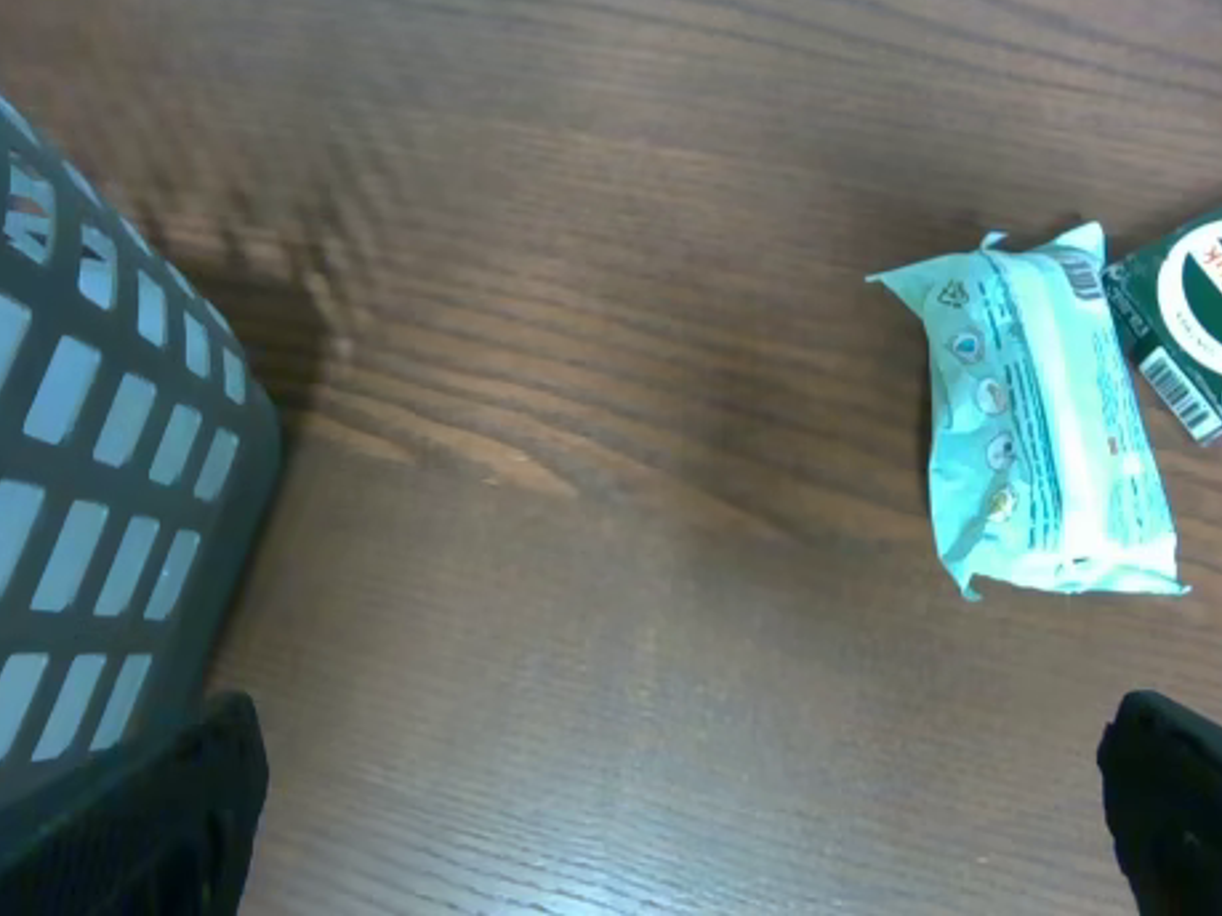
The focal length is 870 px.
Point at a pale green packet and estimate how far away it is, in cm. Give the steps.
Position in the image: (1052, 520)
Opposite edges: (984, 242), (1067, 592)
Apparent size = sqrt((1067 - 984)^2 + (592 - 242)^2) = 360 px
Actual size: about 11.1 cm
Depth = focal length * actual size / apparent size = 870 * 11.1 / 360 = 26.8 cm
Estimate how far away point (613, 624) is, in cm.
28.6
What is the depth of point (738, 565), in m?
0.288
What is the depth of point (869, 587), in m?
0.282
